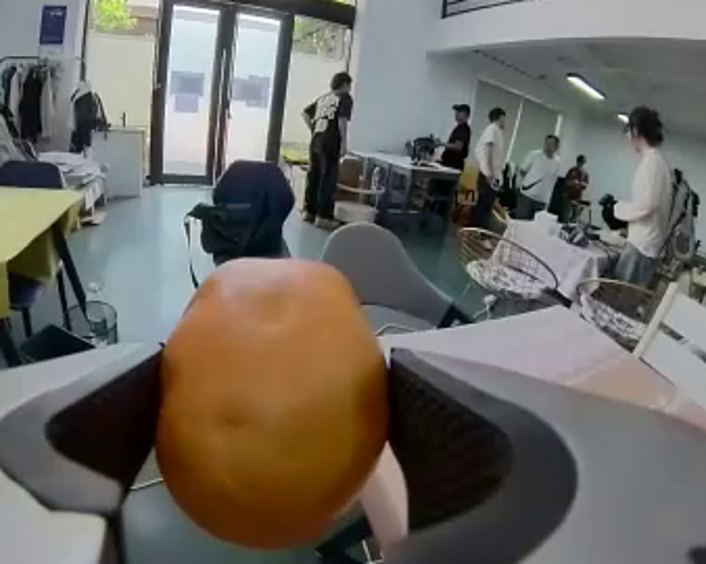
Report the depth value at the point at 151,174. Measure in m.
3.26 meters
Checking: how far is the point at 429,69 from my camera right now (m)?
4.06 meters
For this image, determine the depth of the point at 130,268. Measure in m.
1.86 meters
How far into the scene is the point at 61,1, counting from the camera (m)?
1.50 meters
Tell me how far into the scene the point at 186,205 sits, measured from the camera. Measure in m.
3.03 meters
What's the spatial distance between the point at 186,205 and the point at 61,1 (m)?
2.82 meters
